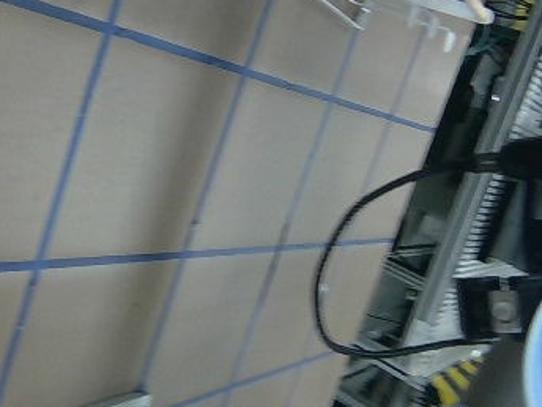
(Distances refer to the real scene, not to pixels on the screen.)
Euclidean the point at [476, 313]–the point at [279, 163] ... 68.3cm.
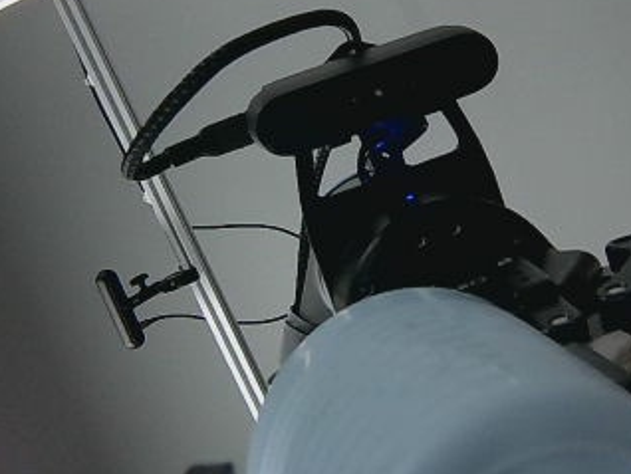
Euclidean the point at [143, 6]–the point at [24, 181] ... 60.0cm.
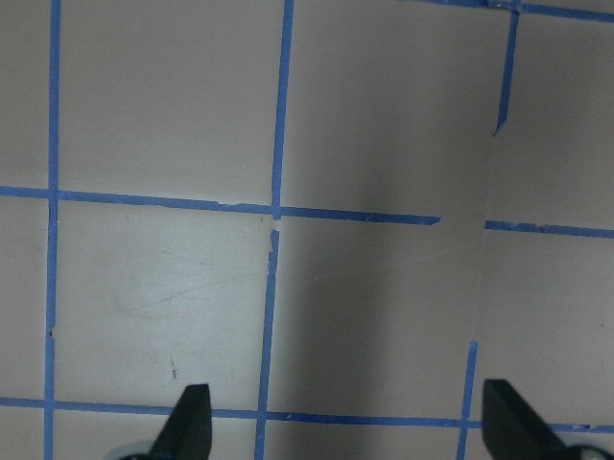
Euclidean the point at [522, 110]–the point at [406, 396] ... 35.2cm.
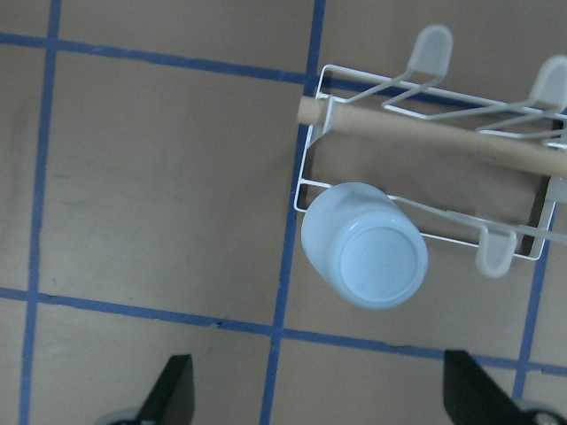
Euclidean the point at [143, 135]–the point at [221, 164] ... 7.7cm.
